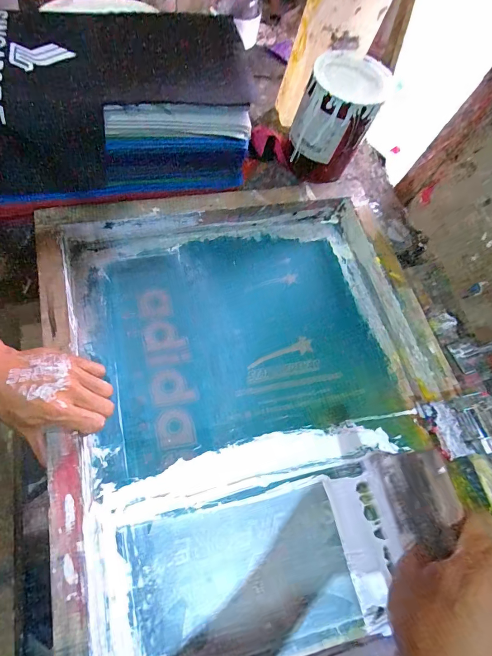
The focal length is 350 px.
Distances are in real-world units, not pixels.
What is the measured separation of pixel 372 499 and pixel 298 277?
289mm

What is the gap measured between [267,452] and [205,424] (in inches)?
3.00

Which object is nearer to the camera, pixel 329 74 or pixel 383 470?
pixel 383 470

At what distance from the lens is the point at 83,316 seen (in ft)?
1.370

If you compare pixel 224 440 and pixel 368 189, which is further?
pixel 368 189

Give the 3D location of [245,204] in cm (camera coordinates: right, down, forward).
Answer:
(-0.6, -16.7, 49.4)

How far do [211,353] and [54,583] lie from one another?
278 mm

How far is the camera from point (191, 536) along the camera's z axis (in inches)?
13.90

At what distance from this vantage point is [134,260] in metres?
0.470

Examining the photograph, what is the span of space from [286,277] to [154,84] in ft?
1.174

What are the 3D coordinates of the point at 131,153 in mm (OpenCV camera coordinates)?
(-144, -212, 420)

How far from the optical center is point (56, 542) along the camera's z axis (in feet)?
0.954

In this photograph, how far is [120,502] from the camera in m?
0.349

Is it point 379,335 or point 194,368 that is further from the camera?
point 379,335

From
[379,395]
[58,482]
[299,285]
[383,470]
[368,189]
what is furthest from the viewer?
[368,189]

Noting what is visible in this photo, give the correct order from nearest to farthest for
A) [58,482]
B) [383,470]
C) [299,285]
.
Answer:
[58,482]
[383,470]
[299,285]

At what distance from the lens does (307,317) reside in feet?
1.630

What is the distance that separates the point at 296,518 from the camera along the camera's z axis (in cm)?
38.8

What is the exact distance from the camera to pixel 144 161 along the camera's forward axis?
1.412 ft

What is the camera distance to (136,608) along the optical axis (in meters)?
0.318

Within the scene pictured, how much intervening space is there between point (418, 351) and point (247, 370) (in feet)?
0.670

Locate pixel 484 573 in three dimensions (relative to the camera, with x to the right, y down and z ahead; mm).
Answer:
(145, 155, 248)

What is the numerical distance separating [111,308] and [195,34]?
390mm
